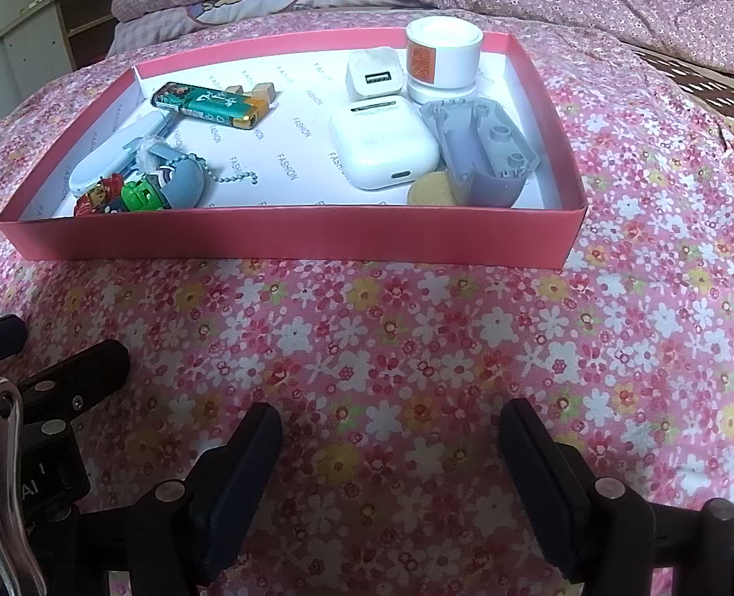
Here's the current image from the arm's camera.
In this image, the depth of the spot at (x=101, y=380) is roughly 5 inches.
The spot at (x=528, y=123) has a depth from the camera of 8 inches.
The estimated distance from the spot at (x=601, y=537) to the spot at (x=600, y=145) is 8 inches.
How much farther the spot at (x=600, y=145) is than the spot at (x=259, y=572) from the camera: 3 inches.
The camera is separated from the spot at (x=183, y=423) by 5 inches.
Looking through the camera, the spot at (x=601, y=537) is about 2 inches away.
